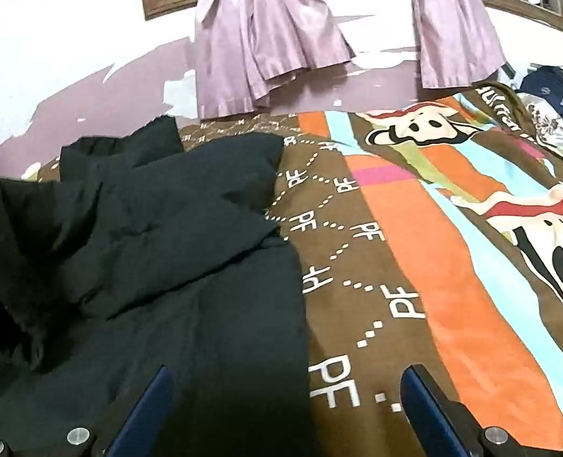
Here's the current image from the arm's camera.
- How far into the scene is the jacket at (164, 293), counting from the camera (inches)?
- 9.4in.
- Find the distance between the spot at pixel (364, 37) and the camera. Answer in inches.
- 36.9in.
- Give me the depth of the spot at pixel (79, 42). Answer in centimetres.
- 84.8cm.
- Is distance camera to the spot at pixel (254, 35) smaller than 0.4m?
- No.
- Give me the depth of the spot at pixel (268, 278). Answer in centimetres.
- 21.8cm.
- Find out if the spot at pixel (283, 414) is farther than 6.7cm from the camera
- Yes.
